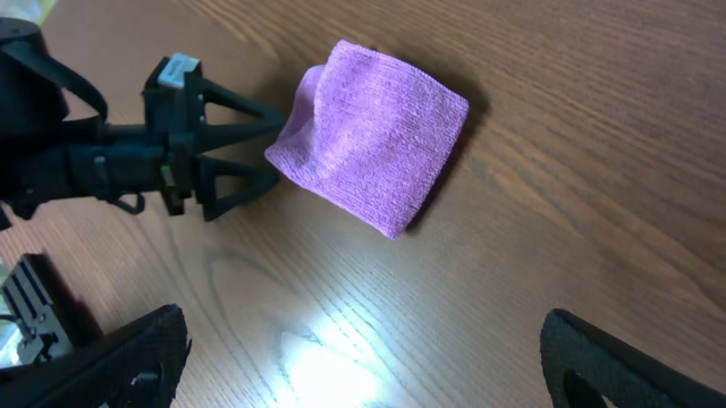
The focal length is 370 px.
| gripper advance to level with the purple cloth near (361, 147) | 22 centimeters |
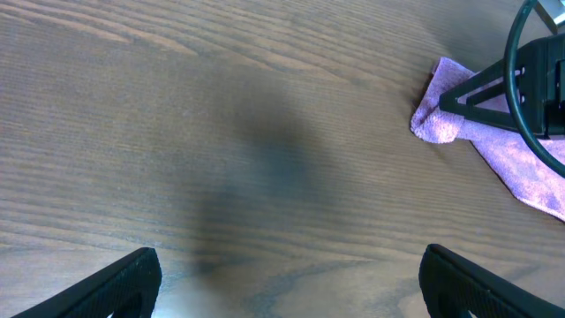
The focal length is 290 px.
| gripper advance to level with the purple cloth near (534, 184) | 21 centimeters |
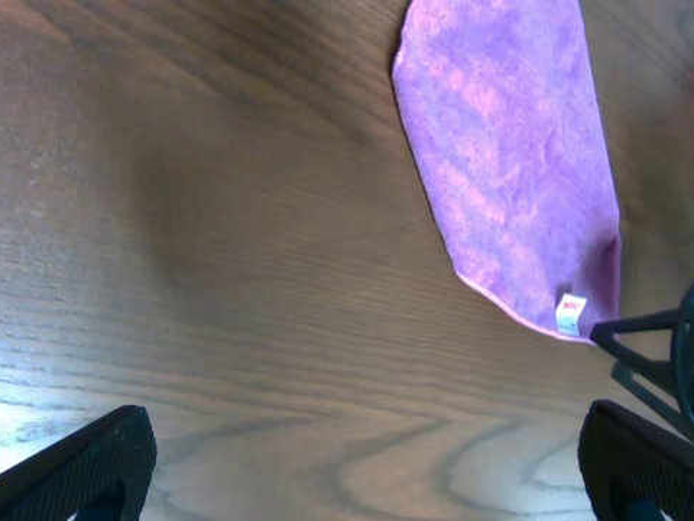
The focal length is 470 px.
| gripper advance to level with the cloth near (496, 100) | 31 centimeters |
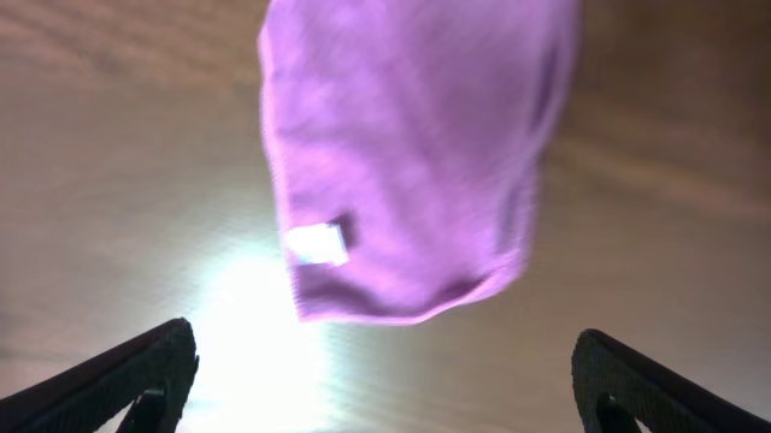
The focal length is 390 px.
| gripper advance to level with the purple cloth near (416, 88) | 15 centimeters |
